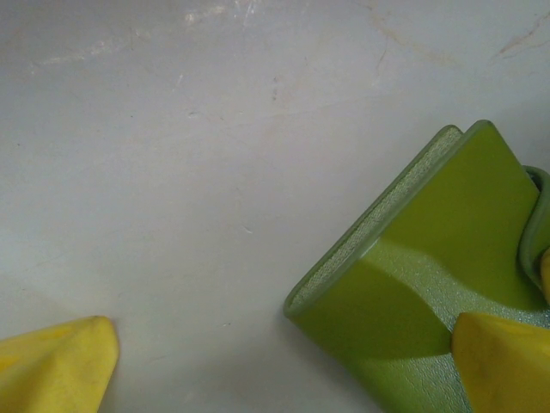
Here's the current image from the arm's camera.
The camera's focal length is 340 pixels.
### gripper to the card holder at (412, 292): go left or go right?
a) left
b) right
b) right

